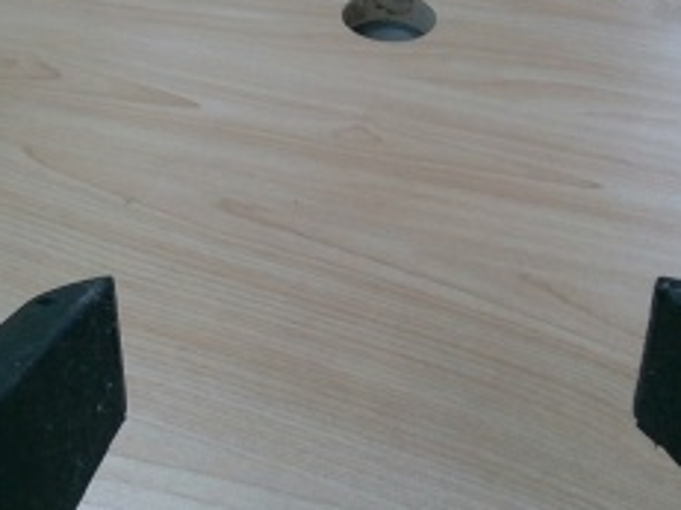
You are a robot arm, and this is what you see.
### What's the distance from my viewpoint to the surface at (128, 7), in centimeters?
34.1 cm.

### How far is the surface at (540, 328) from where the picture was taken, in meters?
0.219 m.

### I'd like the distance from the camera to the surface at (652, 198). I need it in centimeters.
26.1 cm.

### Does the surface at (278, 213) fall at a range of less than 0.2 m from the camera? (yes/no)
No.

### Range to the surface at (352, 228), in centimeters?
24.5 cm.

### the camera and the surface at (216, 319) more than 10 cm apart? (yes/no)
Yes.

